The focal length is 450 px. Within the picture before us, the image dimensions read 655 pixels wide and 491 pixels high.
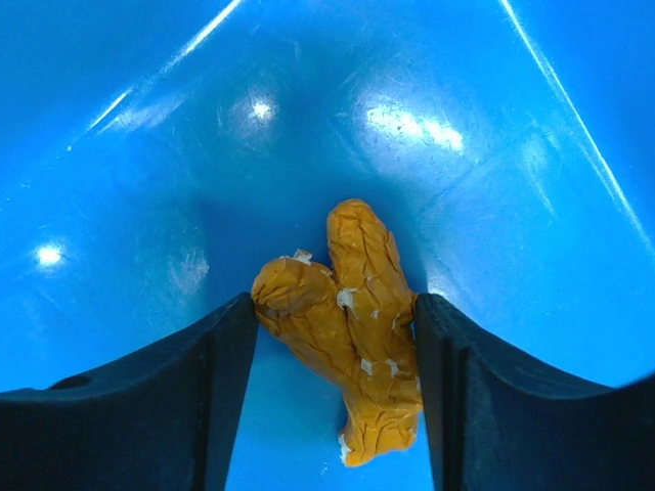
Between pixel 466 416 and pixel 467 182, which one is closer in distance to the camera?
pixel 466 416

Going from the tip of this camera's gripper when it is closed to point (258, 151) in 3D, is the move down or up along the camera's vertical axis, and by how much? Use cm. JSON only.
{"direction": "up", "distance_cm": 4.8}

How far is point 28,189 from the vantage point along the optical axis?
144 millimetres

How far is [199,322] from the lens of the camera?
4.47 inches

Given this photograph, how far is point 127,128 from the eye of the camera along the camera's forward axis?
0.457 ft

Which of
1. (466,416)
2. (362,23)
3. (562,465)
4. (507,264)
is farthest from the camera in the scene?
(507,264)

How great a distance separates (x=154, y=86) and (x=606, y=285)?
167 mm

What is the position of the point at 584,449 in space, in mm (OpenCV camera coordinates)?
(28, 22, 45)

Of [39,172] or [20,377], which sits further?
[20,377]

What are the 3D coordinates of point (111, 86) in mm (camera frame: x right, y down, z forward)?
(-63, -46, 134)

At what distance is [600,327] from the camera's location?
16.0 centimetres

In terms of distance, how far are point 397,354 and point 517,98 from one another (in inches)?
3.51

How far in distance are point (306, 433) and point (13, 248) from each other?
0.119 metres

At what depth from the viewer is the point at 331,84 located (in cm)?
13.6

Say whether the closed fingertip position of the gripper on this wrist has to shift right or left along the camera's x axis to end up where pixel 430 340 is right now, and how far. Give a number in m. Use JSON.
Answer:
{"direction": "right", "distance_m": 0.024}

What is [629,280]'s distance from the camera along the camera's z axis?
0.155 metres

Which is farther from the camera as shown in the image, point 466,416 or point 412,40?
point 412,40

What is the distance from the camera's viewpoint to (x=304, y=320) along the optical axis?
137mm

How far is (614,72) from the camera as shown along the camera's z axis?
0.428ft

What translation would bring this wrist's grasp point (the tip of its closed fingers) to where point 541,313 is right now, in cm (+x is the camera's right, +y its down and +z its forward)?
(7.6, 0.6, 0.9)

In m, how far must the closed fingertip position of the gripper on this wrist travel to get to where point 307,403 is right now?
0.046

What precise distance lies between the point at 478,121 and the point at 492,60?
0.060ft

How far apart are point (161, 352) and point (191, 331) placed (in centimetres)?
1.3

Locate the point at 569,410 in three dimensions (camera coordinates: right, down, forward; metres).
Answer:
(0.025, 0.017, 0.043)

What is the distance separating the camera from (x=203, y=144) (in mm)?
141

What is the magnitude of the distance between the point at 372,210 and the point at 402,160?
1.9 cm

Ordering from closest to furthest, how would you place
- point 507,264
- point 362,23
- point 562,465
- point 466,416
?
point 562,465, point 466,416, point 362,23, point 507,264
